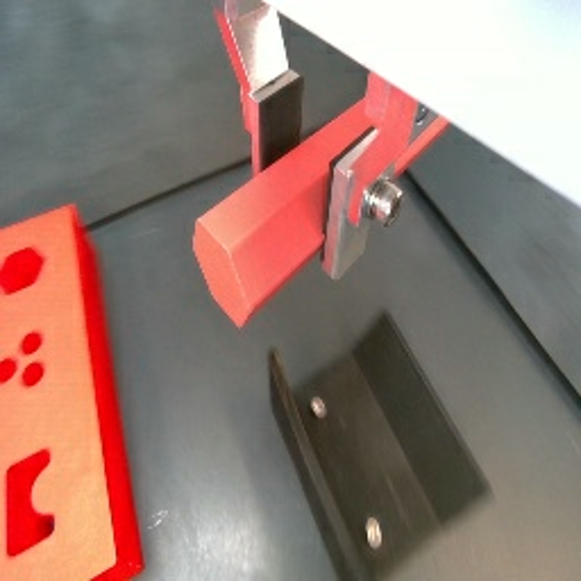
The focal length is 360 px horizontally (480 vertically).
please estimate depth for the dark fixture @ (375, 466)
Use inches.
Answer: The distance between the lens and the dark fixture @ (375, 466) is 10.4 inches.
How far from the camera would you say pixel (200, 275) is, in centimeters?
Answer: The depth of pixel (200, 275) is 34.3 centimeters.
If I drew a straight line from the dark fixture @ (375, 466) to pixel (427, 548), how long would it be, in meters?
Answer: The 3D distance between the dark fixture @ (375, 466) and pixel (427, 548) comes to 0.052 meters.
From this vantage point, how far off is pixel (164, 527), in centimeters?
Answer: The distance from the camera to pixel (164, 527) is 25.2 centimeters.
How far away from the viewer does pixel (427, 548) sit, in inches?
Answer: Looking through the camera, pixel (427, 548) is about 9.7 inches away.
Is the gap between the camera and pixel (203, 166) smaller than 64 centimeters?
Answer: Yes.
